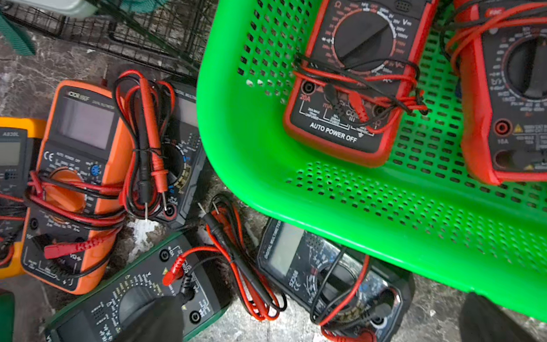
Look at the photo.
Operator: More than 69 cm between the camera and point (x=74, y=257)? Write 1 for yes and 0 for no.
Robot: 0
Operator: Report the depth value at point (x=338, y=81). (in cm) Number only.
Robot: 21.0
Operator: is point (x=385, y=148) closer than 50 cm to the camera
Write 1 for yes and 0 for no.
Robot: 1
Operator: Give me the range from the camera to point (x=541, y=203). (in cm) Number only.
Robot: 20.2
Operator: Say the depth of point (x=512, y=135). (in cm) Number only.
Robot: 16.7
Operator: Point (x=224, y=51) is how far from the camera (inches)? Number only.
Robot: 7.2
